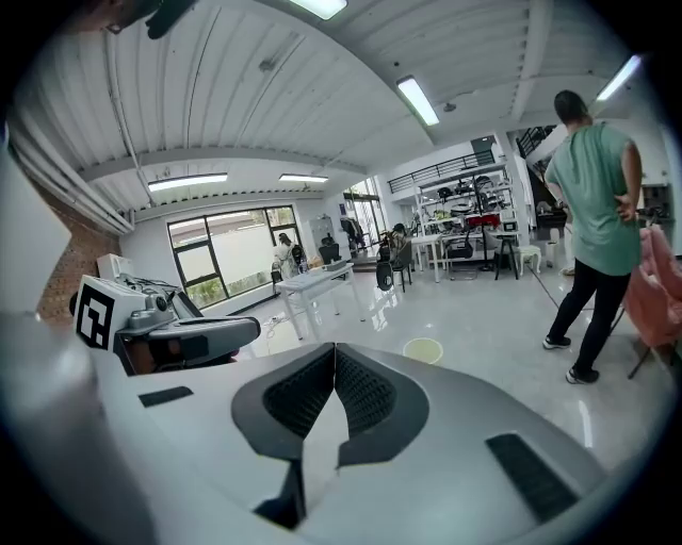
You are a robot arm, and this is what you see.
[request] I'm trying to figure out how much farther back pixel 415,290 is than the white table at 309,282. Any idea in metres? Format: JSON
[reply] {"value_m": 0.99}
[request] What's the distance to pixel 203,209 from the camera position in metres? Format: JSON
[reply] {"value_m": 3.15}
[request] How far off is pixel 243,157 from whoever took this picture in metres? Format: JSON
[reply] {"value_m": 1.97}
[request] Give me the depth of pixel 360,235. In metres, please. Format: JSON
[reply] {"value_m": 6.24}
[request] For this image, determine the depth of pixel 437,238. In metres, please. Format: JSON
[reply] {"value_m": 2.47}
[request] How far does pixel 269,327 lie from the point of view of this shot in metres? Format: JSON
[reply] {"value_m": 2.53}
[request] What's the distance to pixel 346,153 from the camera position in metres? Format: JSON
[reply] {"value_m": 3.13}
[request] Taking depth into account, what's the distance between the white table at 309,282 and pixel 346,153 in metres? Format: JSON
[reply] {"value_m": 3.13}
